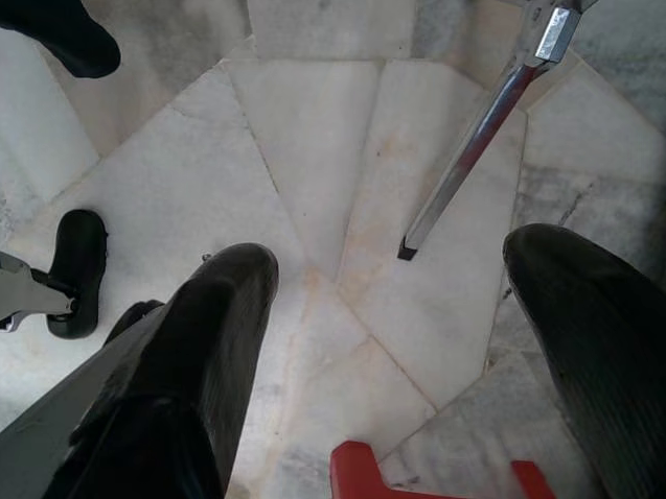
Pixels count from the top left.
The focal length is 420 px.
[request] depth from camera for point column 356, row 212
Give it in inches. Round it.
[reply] 25 inches
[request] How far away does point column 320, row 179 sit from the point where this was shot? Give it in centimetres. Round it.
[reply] 62 centimetres
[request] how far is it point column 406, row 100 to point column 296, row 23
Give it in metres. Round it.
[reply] 0.19 metres
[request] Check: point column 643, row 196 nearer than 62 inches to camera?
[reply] yes
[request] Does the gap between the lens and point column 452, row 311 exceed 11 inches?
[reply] yes
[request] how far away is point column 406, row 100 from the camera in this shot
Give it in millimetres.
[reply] 610 millimetres
